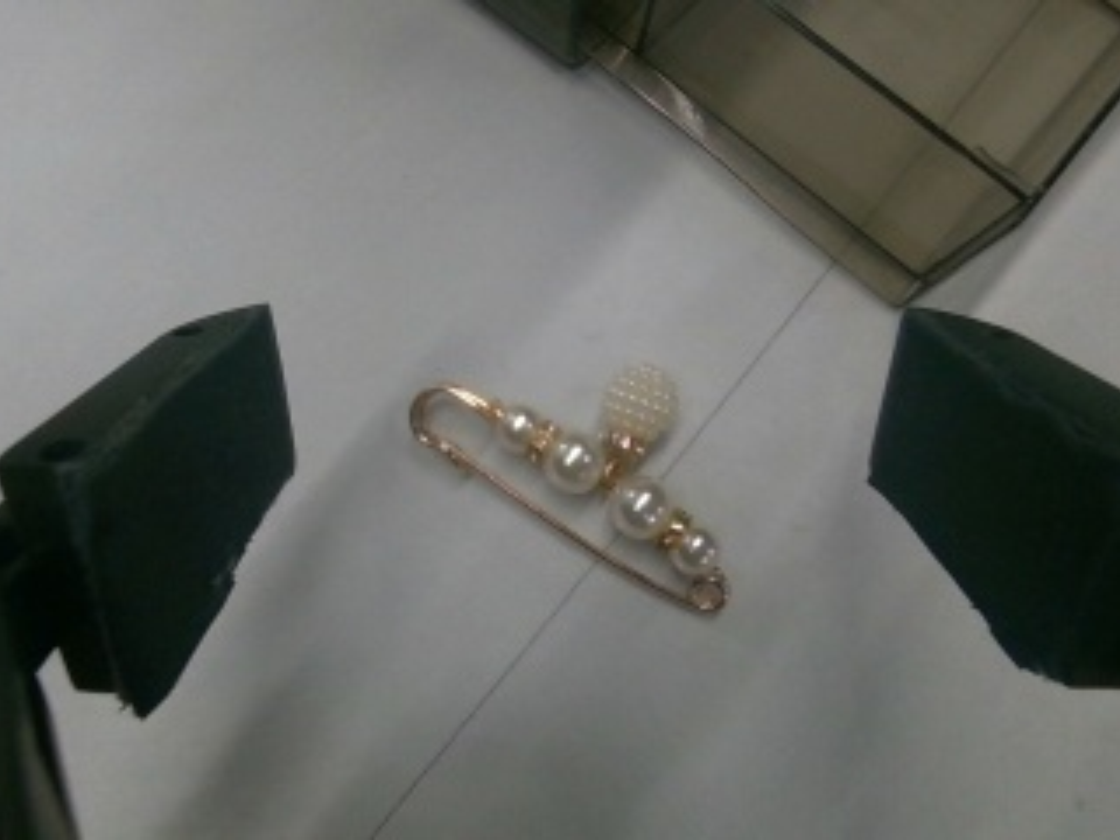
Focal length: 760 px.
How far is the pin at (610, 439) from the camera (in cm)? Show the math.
Actual size: about 2.9 cm
Edge pixels: (554, 526), (656, 371)
Size in pixels = sqrt((656 - 554)^2 + (526 - 371)^2) = 186 px
Distance = focal length * actual size / size in pixels = 760 * 2.9 / 186 = 11.8 cm
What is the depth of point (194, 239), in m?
0.132
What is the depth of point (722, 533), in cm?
12.1
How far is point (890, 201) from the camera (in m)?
0.120
